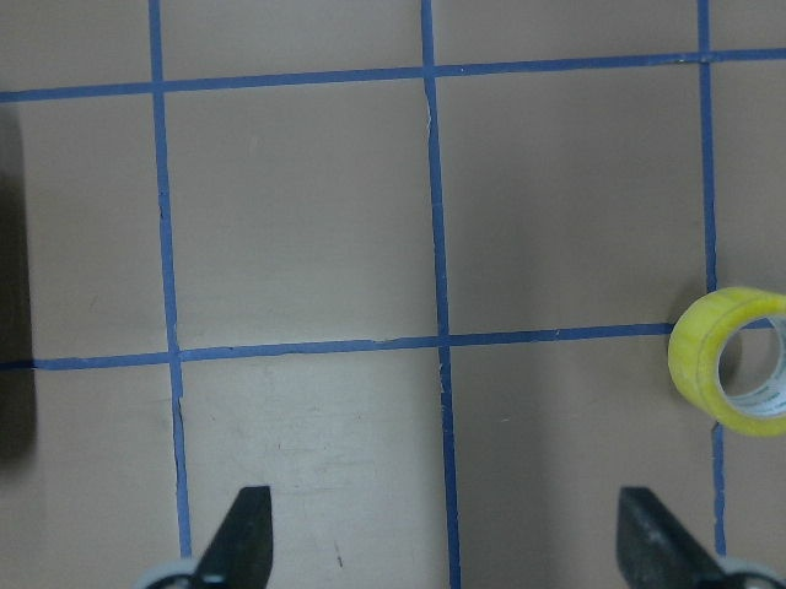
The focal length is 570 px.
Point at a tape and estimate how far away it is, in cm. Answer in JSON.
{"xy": [705, 328], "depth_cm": 46.1}
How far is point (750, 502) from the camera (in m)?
0.515
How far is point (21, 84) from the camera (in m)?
0.505
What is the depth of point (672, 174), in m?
0.505
